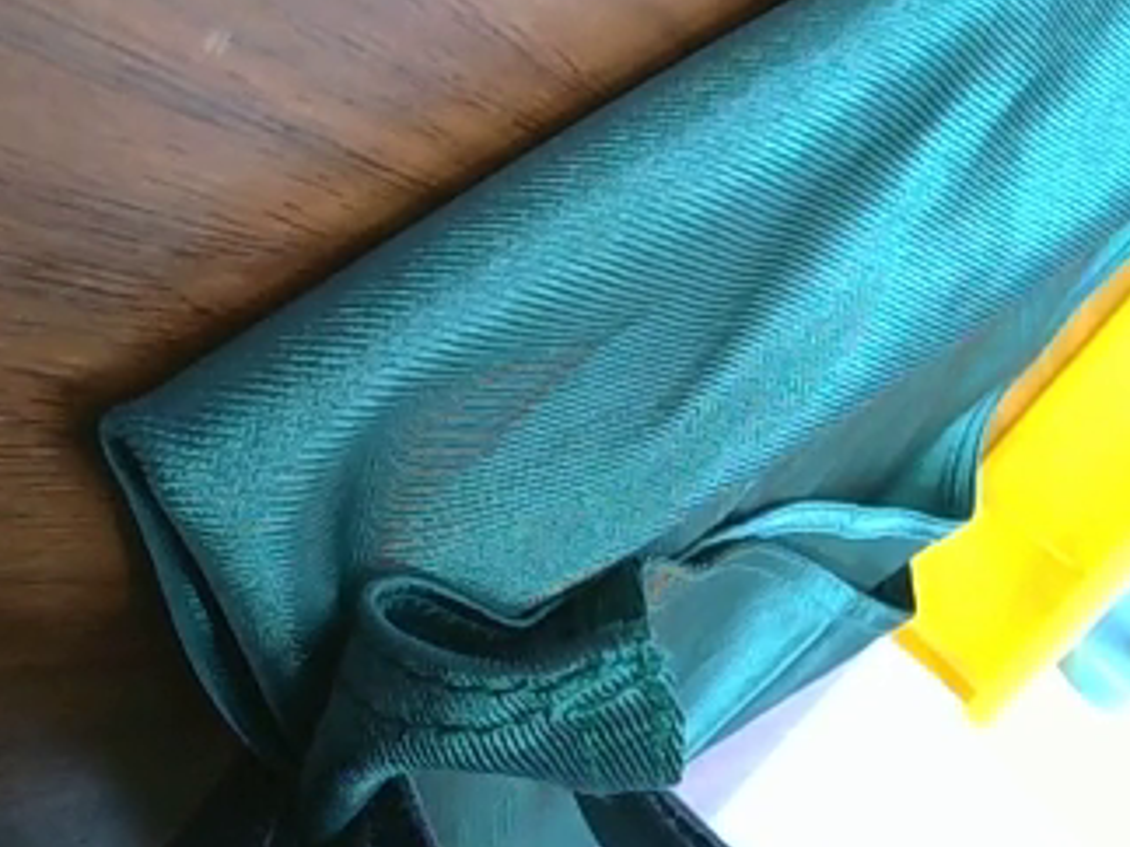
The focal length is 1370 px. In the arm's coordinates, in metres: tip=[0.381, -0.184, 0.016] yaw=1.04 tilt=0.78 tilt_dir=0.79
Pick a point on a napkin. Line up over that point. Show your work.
Napkin: at (732, 341)
Where the gripper would land: (301, 720)
Gap right in the image ≈ 0.046 m
Gap up in the image ≈ 0.038 m
Image right, in the arm's axes = (cos(yaw), sin(yaw)) = (cos(1.04), sin(1.04)) = (0.506, 0.862)
Image up, in the arm's axes = (-sin(yaw), cos(yaw)) = (-0.862, 0.506)
Move = gap right · image right + gap up · image up = 0.046 · (0.506, 0.862) + 0.038 · (-0.862, 0.506) = (-0.009, 0.059) m
New position = tip + move = (0.381, -0.184) + (-0.009, 0.059) = (0.372, -0.125) m
Length of the move = √((-0.009)² + 0.059²) = 0.060 m
Lined up already (within 0.02 m)? 0.060 ≥ 0.02, so no
